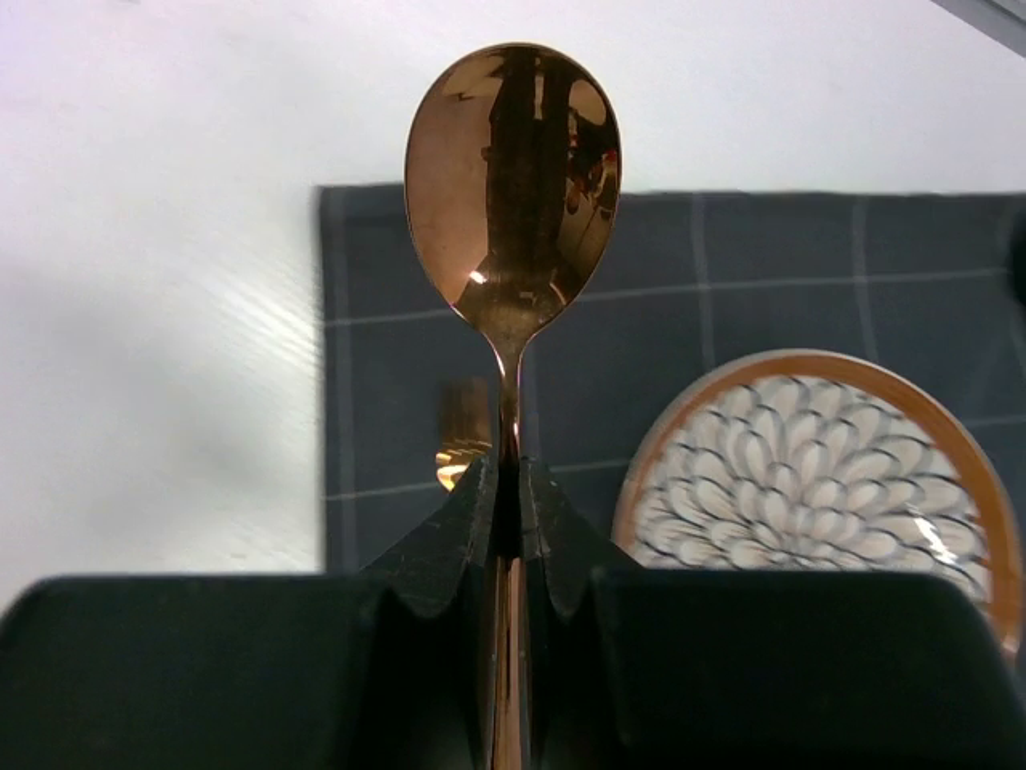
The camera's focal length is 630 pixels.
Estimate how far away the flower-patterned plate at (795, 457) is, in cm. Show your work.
True size ≈ 19.2 cm
Edges: (647, 437), (1013, 524)
Size in pixels = √((1013 − 647)² + (524 − 437)²) = 376 px
Depth = focal length × true size ÷ size in pixels = 630 × 19.2 ÷ 376 = 32.2 cm
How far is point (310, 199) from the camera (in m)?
0.340
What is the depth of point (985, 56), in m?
0.395
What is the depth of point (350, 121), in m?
0.349
